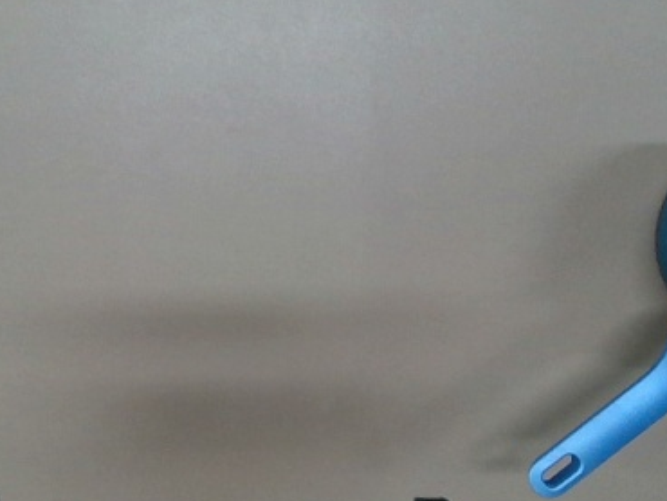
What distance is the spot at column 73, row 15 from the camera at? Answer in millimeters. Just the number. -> 495
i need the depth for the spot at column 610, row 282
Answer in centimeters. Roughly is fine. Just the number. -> 57
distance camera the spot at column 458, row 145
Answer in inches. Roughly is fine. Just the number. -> 21
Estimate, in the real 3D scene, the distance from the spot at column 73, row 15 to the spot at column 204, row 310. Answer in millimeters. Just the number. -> 244
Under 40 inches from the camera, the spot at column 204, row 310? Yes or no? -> yes
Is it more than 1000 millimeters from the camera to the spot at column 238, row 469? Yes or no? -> no
